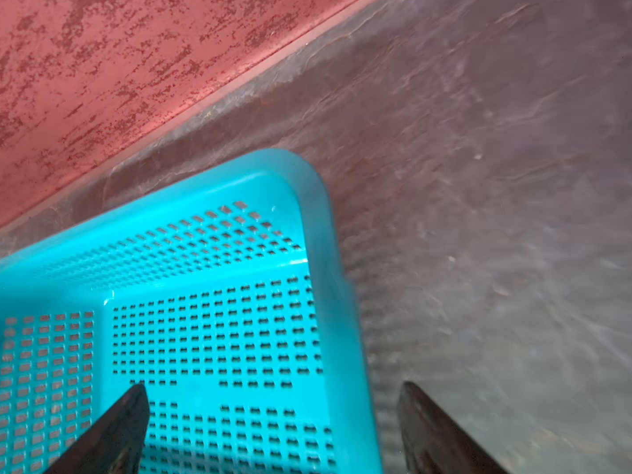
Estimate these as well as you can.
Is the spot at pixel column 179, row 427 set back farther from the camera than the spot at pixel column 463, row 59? yep
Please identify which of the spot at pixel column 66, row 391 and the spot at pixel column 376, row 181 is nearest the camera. the spot at pixel column 376, row 181
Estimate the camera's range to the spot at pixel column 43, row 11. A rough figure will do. approximately 0.19 meters
